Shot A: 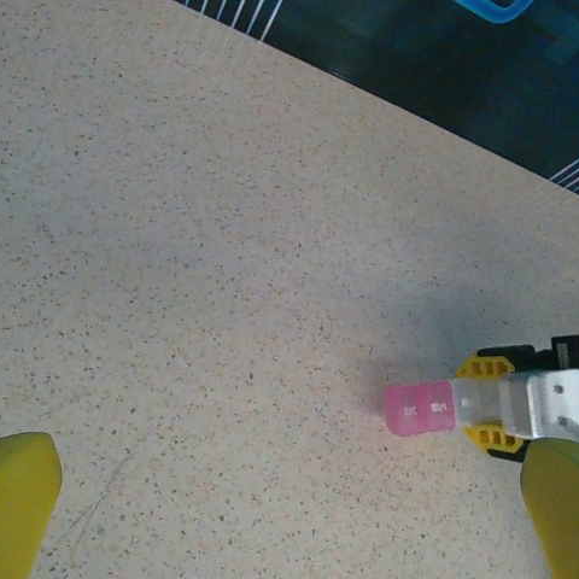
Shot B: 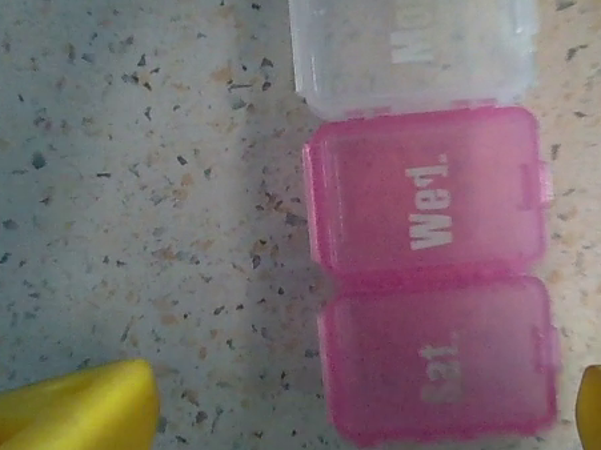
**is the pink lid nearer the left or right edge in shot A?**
right

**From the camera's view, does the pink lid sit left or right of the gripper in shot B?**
right

